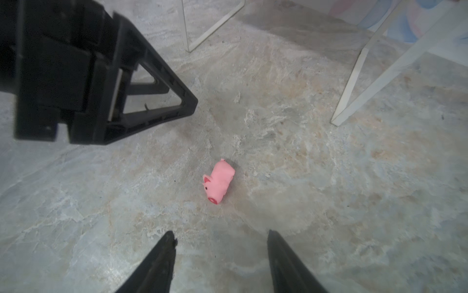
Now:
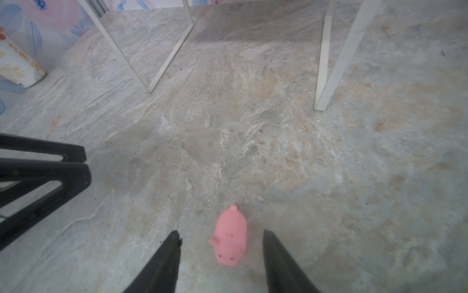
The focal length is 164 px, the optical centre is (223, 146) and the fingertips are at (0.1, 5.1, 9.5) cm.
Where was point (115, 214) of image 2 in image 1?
[136, 146]
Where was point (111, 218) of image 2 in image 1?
[132, 148]
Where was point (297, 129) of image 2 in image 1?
[312, 132]
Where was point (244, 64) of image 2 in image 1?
[282, 61]
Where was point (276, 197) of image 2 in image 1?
[280, 179]
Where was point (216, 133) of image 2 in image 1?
[242, 111]
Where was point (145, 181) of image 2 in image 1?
[169, 128]
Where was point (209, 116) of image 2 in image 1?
[239, 94]
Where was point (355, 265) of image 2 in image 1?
[326, 244]
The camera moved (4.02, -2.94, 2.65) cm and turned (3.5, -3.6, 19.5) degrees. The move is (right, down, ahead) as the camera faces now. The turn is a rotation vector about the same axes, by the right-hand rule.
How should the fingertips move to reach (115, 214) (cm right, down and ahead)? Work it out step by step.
In image 1: (136, 146)
Lens distortion: small
Without the rotation = (136, 146) rotated by (-3.5, 3.6, -19.5) degrees = (155, 182)
Shift in x = 155 - 115 = 40 px
Pixels from centre = 155 - 223 = -68 px
Depth = (focal length * move right - pixels from centre * move ahead) / shift = (164 * 4.02 - (-68) * 2.65) / 40 = (659.28 - (-180.2)) / 40 = 839.48 / 40 = 21.0 cm
Right of the camera ≈ -13.9 cm
Down from the camera ≈ 8.1 cm
From the fingertips = (right, down, depth) - fingertips = (-13.9, 8.1, 21.0) - (0.1, 5.1, 9.5) = (-14.0, 3.0, 11.5) cm
Between the fingers? no
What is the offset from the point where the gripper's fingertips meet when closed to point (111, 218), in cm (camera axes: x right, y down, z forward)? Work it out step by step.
In image 1: (132, 148)
Lens distortion: small
Without the rotation = (132, 148) rotated by (-3.5, 3.6, -19.5) degrees = (152, 186)
Shift in x = 152 - 111 = 41 px
Pixels from centre = 152 - 223 = -71 px
Depth = (focal length * move right - pixels from centre * move ahead) / shift = (164 * 4.02 - (-71) * 2.65) / 41 = (659.28 - (-188.15)) / 41 = 847.43 / 41 = 20.7 cm
Right of the camera ≈ -14.2 cm
Down from the camera ≈ 8.5 cm
From the fingertips = (right, down, depth) - fingertips = (-14.2, 8.5, 20.7) - (0.1, 5.1, 9.5) = (-14.3, 3.4, 11.2) cm
Between the fingers? no
